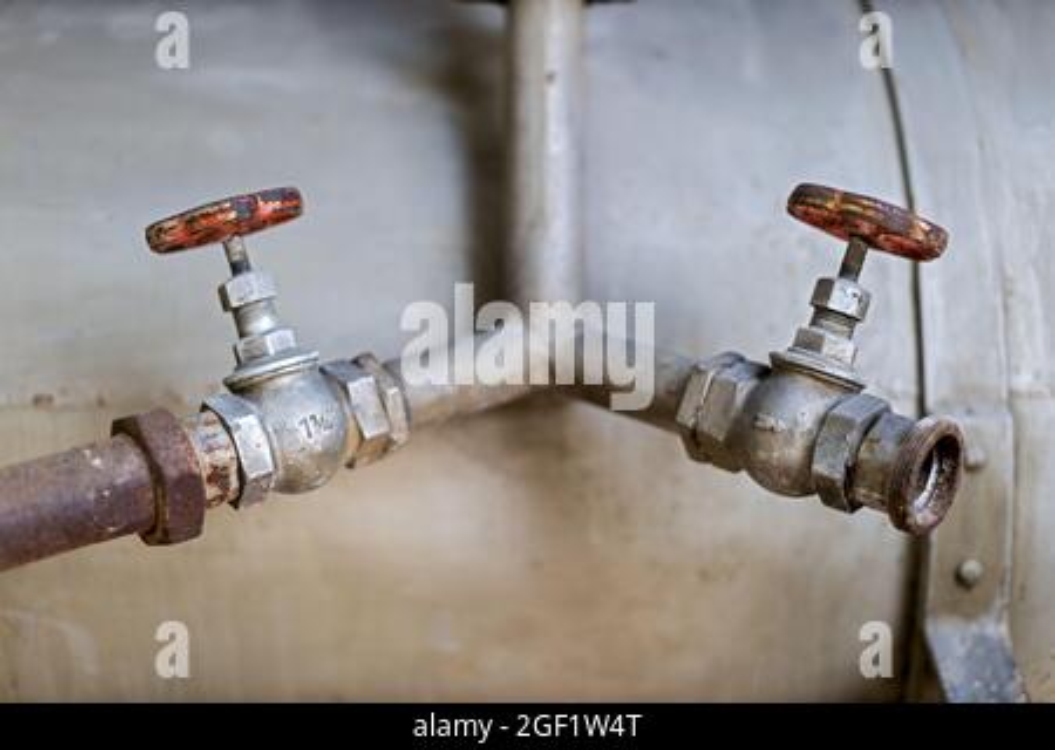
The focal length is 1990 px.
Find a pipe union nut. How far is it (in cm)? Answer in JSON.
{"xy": [842, 448], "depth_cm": 86.5}
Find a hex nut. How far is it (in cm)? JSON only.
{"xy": [169, 474], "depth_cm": 81.5}
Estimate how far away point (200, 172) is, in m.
0.977
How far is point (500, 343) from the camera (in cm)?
94.5
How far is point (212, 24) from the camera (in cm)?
102.0
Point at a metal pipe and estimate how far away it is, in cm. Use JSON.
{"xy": [664, 385], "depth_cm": 93.1}
